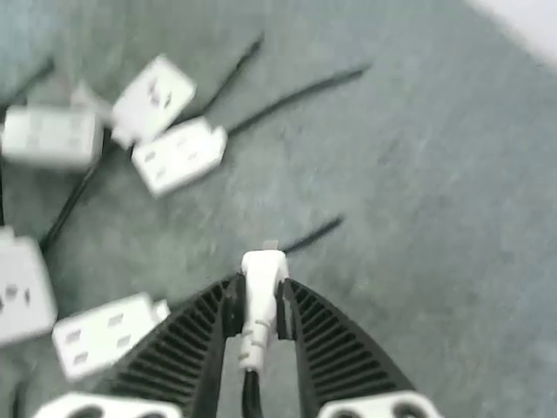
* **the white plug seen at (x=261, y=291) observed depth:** 12.5 cm
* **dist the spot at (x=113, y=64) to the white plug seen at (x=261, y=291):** 21.1 cm
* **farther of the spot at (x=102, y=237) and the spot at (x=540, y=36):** the spot at (x=540, y=36)
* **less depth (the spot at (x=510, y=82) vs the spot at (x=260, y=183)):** the spot at (x=260, y=183)
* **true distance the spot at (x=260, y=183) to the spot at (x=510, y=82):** 24.8 cm
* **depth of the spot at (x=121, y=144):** 24.8 cm
